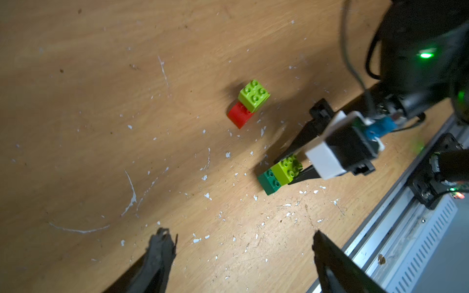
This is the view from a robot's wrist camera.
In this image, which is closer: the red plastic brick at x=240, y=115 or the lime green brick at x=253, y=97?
It looks like the lime green brick is nearer.
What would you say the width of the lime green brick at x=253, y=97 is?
3.6cm
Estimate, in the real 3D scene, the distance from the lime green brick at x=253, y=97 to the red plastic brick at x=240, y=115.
Roughly 4.4cm.
